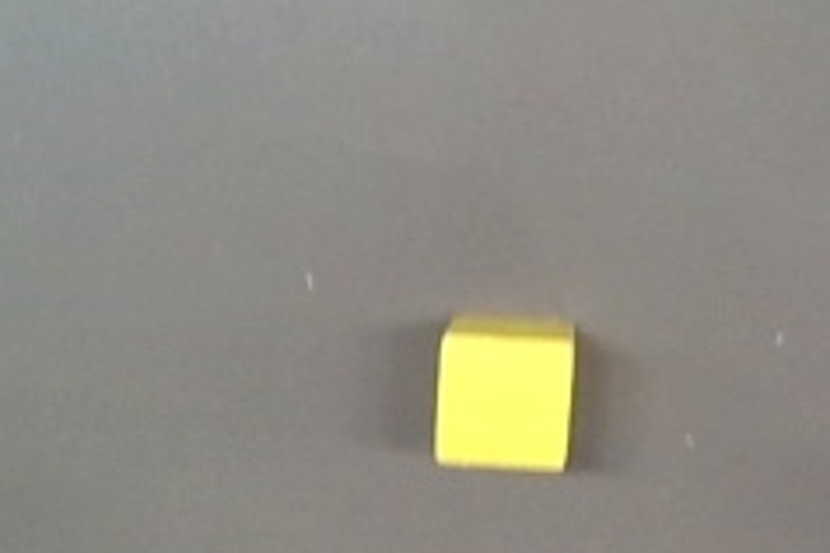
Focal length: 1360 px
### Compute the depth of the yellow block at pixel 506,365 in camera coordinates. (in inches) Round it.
20 in.

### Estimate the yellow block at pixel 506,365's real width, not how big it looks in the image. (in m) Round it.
0.05 m.

